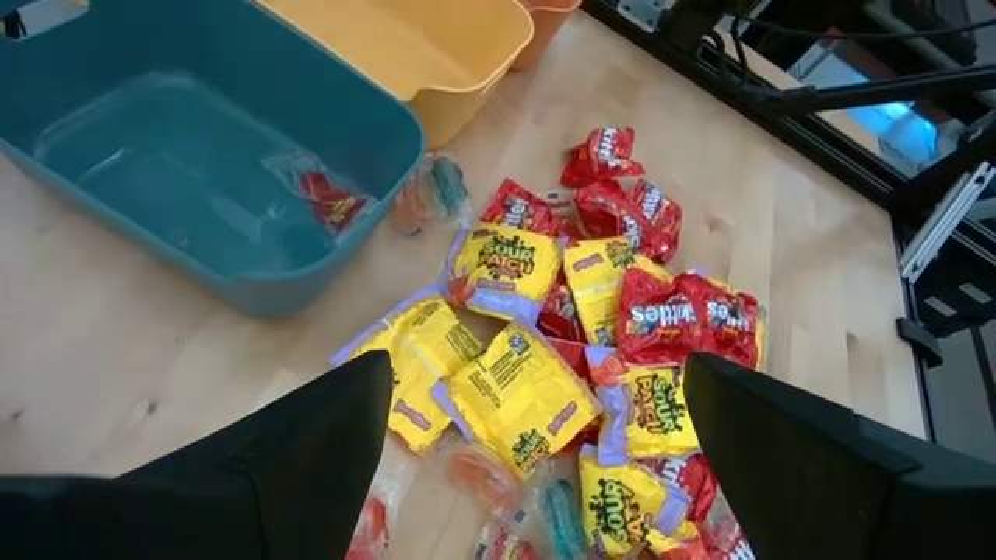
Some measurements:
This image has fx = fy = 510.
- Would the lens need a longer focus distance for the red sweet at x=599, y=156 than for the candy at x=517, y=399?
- yes
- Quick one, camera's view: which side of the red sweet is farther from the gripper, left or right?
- right
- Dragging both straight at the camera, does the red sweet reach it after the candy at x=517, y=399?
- yes
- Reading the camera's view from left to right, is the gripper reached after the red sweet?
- no
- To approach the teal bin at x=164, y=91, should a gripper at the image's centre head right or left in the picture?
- left
